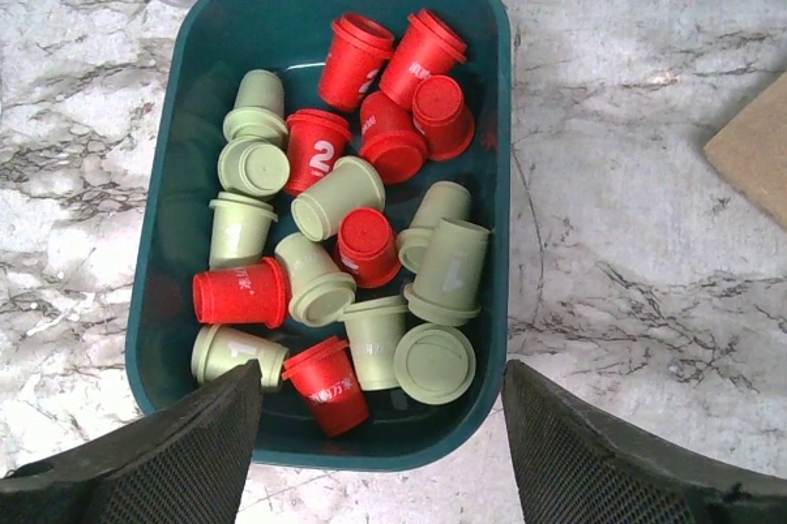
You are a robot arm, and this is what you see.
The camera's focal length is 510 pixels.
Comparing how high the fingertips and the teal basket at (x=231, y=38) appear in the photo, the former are lower.
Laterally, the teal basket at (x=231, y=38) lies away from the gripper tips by 8 cm left.
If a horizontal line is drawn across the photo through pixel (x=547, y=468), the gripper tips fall above it.
